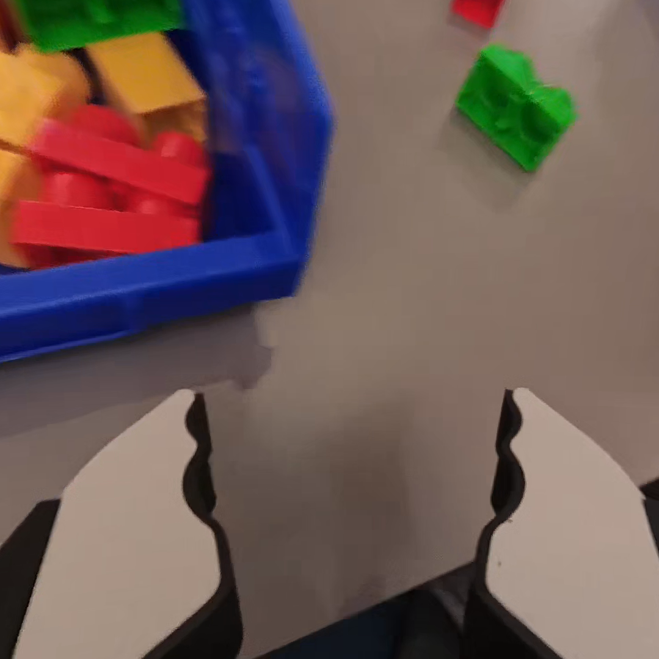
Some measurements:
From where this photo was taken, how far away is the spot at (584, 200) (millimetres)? 318 millimetres
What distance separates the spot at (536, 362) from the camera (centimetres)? 25.7 centimetres
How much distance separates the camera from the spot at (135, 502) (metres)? 0.085 metres
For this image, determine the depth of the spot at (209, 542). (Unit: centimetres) 7.5 centimetres
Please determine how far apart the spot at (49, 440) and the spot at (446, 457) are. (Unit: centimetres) 16.9 centimetres
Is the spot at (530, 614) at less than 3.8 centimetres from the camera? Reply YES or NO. NO
